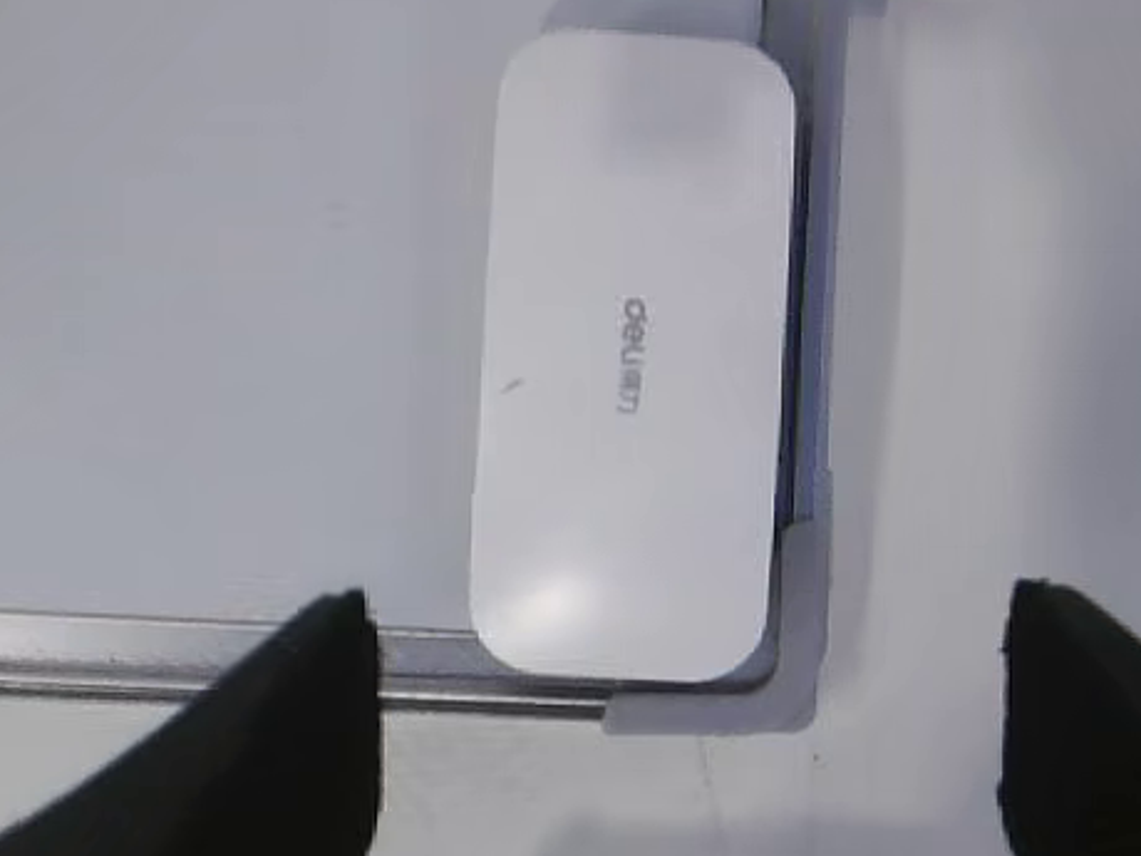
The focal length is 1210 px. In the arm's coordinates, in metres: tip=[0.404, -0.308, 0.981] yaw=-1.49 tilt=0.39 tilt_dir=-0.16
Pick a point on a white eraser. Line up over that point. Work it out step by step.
White eraser: pixel (641, 207)
Where the gripper would land: (616, 505)
Error right in the picture ≈ 0.006 m
Error up in the picture ≈ 0.061 m
Picture right, in the arm's axes = (cos(yaw), sin(yaw)) = (cos(-1.49), sin(-1.49)) = (0.081, -0.997)
Picture up, in the arm's axes = (-sin(yaw), cos(yaw)) = (0.997, 0.081)
Move = error right × picture right + error up × picture up = 0.006 × (0.081, -0.997) + 0.061 × (0.997, 0.081) = (0.061, -0.001) m
Goal = tip + move = (0.404, -0.308) + (0.061, -0.001) = (0.465, -0.309) m
Distance to move = √(0.061² + (-0.001)²) = 0.061 m
Lined up already (within 0.02 m)? 0.061 ≥ 0.02, so no
